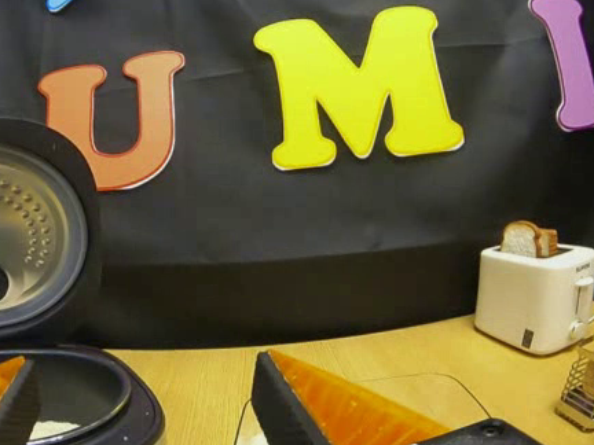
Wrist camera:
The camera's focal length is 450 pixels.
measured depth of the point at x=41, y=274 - 36 centimeters
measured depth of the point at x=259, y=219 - 74 centimeters
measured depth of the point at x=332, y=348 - 73 centimeters
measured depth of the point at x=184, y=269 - 74 centimeters
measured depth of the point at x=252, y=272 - 75 centimeters
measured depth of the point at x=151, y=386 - 59 centimeters
